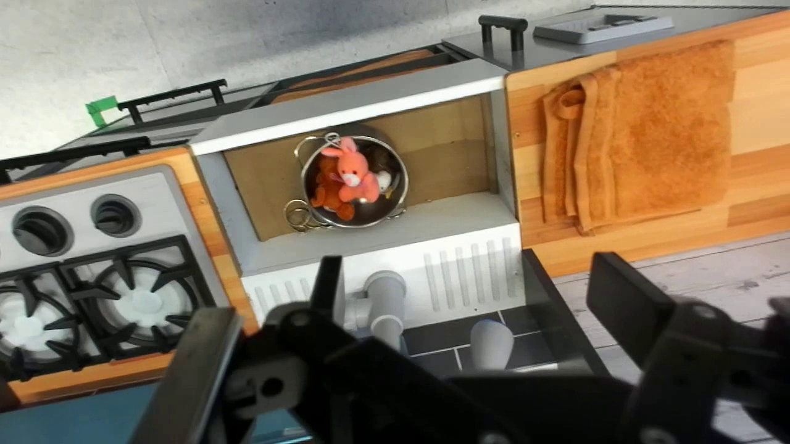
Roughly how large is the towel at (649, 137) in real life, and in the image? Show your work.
Real size ≈ 18.1 cm
Edges: (547, 160), (729, 121)
Size in the image = √((729 - 547)² + (160 - 121)²) = 186 px
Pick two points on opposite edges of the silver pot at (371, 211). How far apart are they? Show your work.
Real size ≈ 12.3 cm
Edges: (301, 179), (406, 173)
Size in the image = √((406 - 301)² + (179 - 173)²) = 105 px
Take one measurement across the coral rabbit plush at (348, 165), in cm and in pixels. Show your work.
Real size ≈ 6.9 cm
Edges: (340, 142), (362, 199)
Size in the image = √((362 - 340)² + (199 - 142)²) = 61 px
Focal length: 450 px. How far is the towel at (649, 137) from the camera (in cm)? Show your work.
Depth = focal length × real size / size in the image = 450 × 18.1 / 186 = 43.8 cm
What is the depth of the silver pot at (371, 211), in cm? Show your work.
Depth = focal length × real size / size in the image = 450 × 12.3 / 105 = 52.7 cm
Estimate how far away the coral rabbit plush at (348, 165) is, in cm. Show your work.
Depth = focal length × real size / size in the image = 450 × 6.9 / 61 = 50.9 cm
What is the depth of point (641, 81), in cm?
43.1
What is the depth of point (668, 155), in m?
0.468
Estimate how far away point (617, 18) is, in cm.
63.2
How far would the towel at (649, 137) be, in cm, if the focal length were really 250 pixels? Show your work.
Depth = focal length × real size / size in the image = 250 × 18.1 / 186 = 24.3 cm
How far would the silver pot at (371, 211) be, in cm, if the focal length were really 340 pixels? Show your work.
Depth = focal length × real size / size in the image = 340 × 12.3 / 105 = 39.8 cm
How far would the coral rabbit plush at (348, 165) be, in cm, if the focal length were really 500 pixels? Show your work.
Depth = focal length × real size / size in the image = 500 × 6.9 / 61 = 56.6 cm
